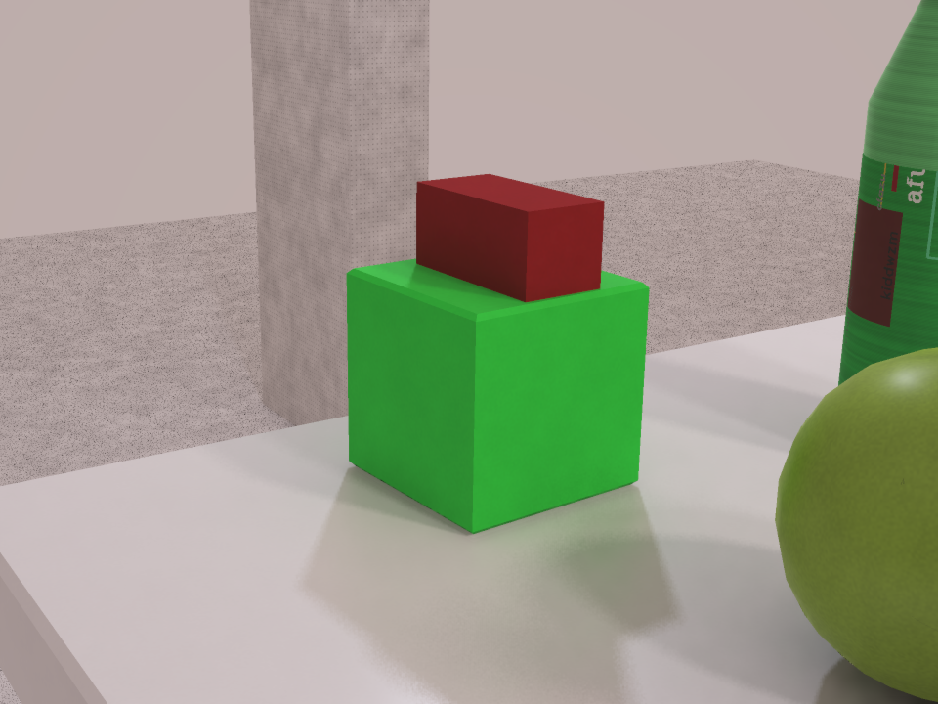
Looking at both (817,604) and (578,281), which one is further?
(578,281)

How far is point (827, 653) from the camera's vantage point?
24.3 cm

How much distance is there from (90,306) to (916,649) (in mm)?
3743

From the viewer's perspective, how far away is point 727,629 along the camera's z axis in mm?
251

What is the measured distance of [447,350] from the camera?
283 millimetres

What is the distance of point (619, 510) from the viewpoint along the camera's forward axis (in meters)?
0.302

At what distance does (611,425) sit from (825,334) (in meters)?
0.163

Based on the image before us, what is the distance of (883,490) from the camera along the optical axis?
0.675 ft

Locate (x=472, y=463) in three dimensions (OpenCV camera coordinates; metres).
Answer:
(0.001, 0.024, 0.283)

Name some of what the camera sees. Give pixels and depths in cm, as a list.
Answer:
- block (510, 236): 28.3 cm

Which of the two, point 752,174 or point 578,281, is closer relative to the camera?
point 578,281

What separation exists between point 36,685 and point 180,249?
4.316m

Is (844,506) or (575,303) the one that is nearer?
(844,506)

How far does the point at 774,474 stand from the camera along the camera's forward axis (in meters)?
0.324

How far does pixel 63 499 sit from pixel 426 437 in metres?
0.086

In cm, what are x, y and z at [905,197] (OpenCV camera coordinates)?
(10.2, -3.6, 30.6)

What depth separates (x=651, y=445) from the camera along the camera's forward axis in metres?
0.342

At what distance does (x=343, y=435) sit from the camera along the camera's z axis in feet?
1.133
